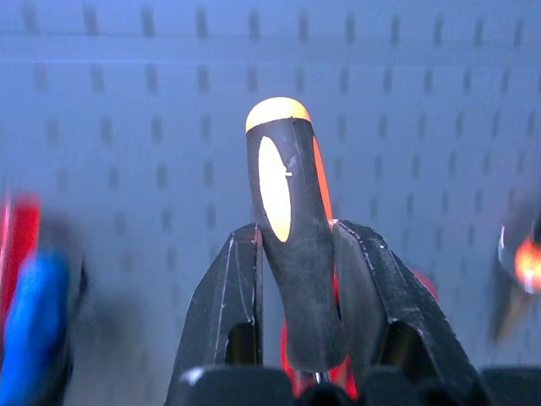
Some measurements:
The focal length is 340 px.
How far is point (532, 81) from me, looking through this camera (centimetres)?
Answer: 20.8
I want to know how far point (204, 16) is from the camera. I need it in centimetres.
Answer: 16.8
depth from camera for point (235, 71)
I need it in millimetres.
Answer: 180
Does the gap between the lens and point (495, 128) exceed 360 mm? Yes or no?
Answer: no
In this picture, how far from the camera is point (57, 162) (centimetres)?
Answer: 18.1
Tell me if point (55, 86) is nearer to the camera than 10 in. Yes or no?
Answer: yes
